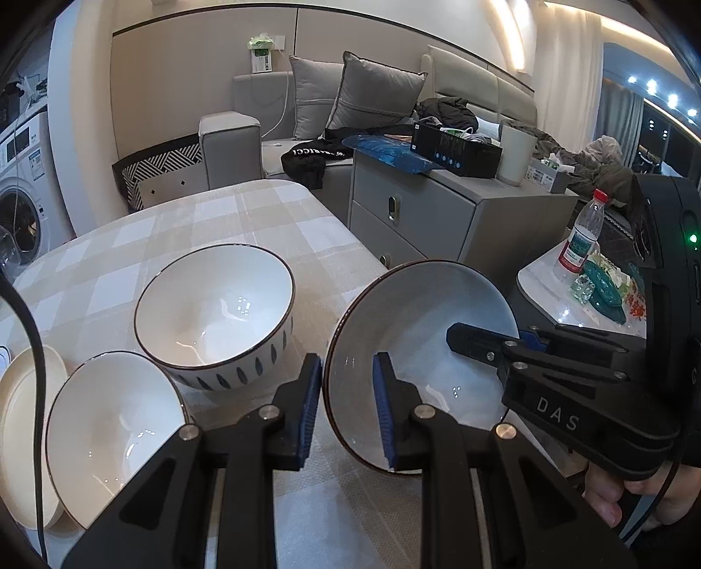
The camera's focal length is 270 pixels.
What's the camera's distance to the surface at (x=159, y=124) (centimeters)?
94.8
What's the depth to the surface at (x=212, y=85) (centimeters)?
95.3
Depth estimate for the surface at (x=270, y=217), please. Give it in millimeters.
363
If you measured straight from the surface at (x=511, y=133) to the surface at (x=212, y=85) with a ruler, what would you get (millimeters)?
1393
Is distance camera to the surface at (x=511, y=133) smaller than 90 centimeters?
Yes
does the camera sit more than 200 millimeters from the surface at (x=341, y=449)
No
